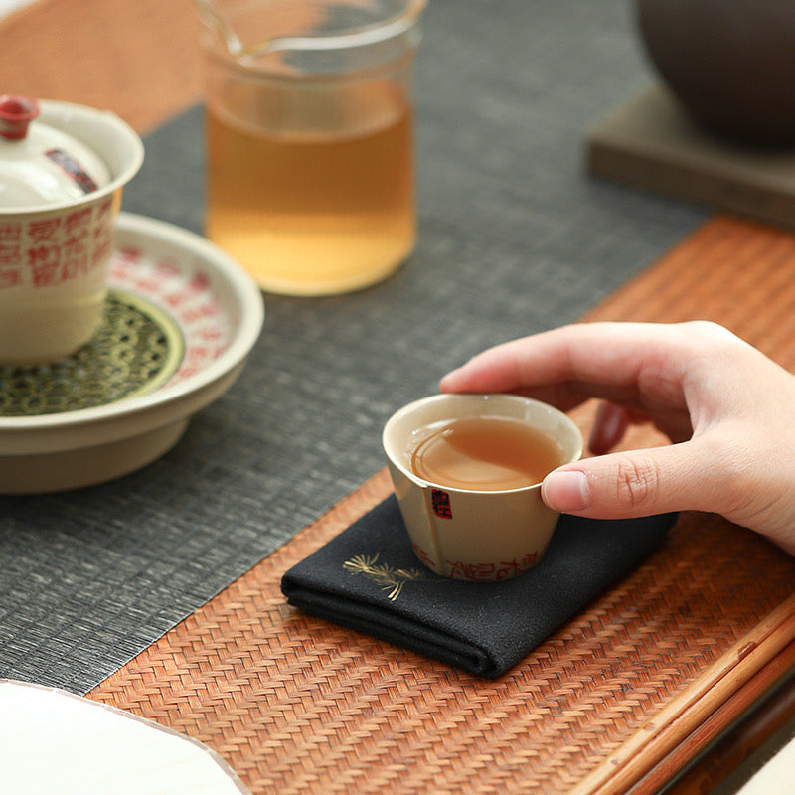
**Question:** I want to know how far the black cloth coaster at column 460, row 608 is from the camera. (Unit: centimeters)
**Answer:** Approx. 54.6 cm

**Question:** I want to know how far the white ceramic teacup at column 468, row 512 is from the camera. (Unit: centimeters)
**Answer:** Approx. 53.9 cm

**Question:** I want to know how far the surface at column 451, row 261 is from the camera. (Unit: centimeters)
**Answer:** Approx. 80.4 cm

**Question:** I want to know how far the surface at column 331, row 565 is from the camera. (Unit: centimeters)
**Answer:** Approx. 56.6 cm

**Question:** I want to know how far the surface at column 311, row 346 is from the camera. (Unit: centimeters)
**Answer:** Approx. 73.1 cm

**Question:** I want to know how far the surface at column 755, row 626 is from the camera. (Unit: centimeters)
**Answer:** Approx. 55.9 cm

